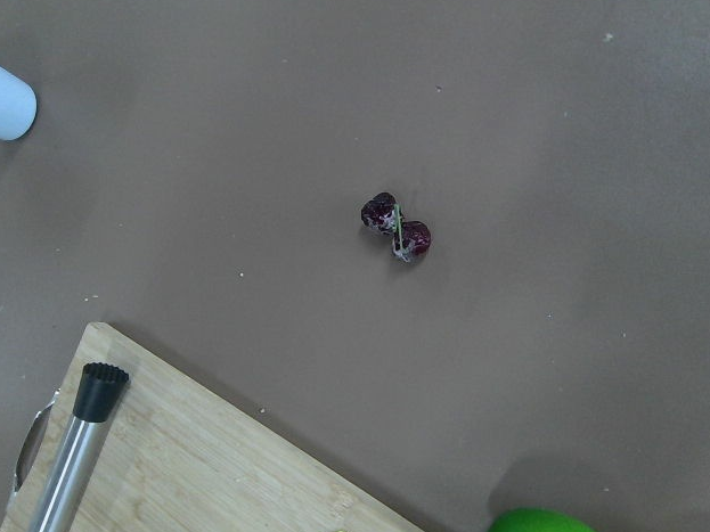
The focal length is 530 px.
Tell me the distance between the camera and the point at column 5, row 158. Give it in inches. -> The depth is 19.6 inches.
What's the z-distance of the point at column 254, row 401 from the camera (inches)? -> About 15.0 inches from the camera.
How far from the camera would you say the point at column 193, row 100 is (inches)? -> 16.9 inches.
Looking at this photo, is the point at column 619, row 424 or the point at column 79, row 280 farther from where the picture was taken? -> The point at column 79, row 280, by depth.
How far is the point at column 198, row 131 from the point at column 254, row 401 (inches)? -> About 8.6 inches, straight-line.
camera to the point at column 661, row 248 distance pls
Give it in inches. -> Roughly 11.9 inches from the viewpoint.
